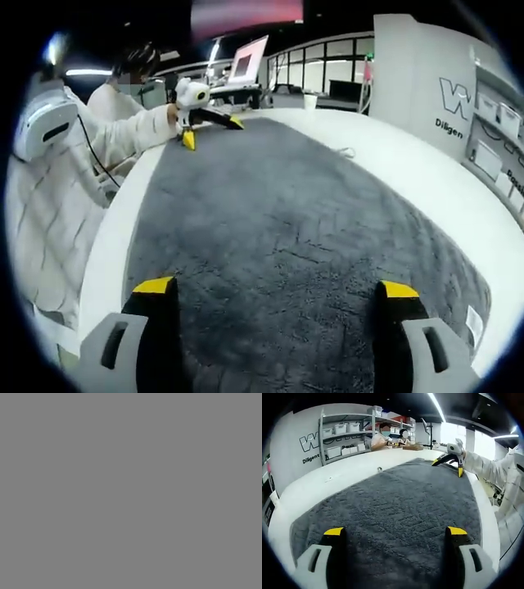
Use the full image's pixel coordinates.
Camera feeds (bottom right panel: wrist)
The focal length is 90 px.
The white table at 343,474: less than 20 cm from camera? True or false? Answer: false
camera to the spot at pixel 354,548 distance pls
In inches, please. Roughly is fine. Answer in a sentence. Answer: The camera sees the spot at pixel 354,548 at a depth of 3 in.
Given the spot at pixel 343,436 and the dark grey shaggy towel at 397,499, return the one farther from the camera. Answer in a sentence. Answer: Between the spot at pixel 343,436 and the dark grey shaggy towel at 397,499, the object deeper in the scene is the spot at pixel 343,436.
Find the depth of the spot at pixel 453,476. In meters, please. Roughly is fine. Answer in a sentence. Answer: The estimated depth of the spot at pixel 453,476 from the camera is 0.29 m.
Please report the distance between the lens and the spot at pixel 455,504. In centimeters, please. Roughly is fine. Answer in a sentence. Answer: Relative to the camera, the spot at pixel 455,504 sits at a depth of 15 cm.
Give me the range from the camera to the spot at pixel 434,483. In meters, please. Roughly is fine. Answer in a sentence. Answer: The camera is separated from the spot at pixel 434,483 by 0.23 m.
